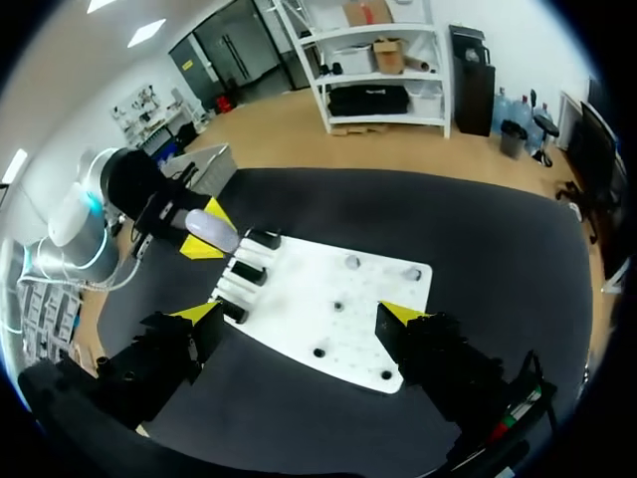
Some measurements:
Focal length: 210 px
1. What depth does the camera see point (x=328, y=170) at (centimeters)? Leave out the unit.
40.6
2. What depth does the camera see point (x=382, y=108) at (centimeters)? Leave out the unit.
156.0
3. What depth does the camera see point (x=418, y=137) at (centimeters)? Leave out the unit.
151.0
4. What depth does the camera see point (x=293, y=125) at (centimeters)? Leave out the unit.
228.0
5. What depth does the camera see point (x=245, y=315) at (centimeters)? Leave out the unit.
26.1
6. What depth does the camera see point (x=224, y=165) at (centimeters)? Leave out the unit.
49.1
